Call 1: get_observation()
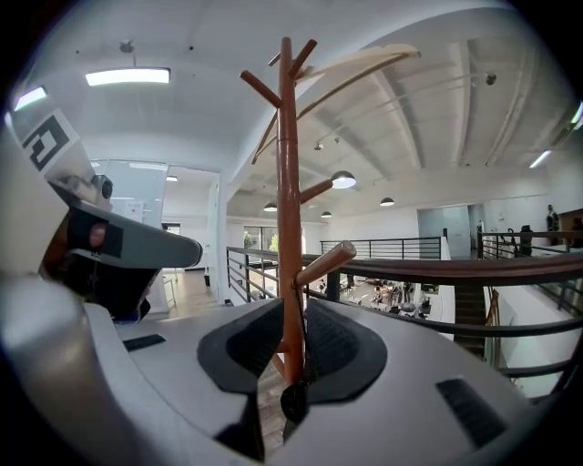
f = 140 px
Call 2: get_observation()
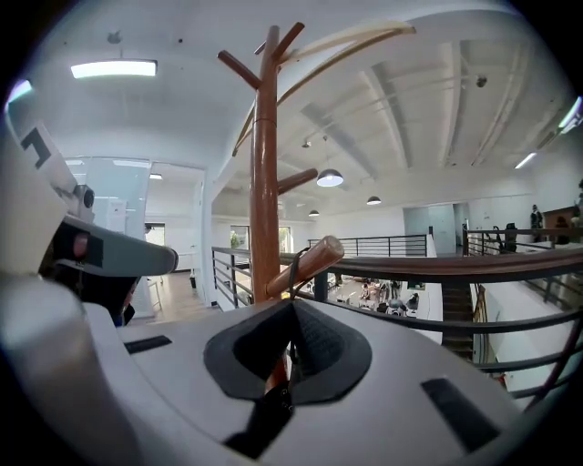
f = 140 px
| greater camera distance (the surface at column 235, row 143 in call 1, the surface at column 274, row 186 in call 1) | the surface at column 274, row 186 in call 1 |
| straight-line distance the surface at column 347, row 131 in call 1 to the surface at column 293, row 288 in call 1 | 3.38 m |
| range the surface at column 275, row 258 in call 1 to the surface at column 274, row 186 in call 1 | 4.20 m |
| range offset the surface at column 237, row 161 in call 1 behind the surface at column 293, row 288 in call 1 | 2.03 m |
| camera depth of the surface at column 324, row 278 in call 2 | 0.65 m |
